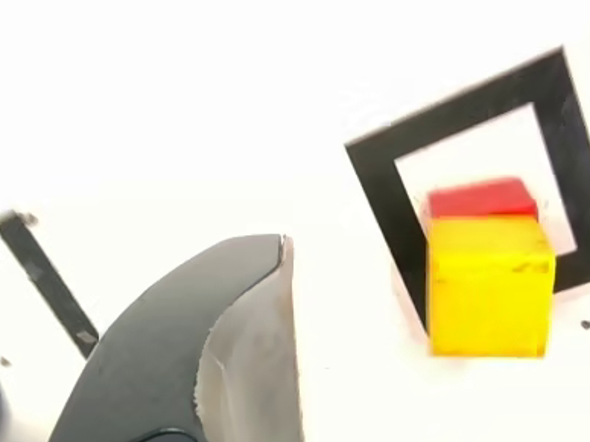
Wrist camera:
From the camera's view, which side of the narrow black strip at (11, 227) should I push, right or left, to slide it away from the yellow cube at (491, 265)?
right

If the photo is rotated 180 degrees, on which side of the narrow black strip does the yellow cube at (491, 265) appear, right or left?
left

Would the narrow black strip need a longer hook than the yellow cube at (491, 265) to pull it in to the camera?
yes

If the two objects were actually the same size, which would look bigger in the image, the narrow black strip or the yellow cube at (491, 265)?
the yellow cube

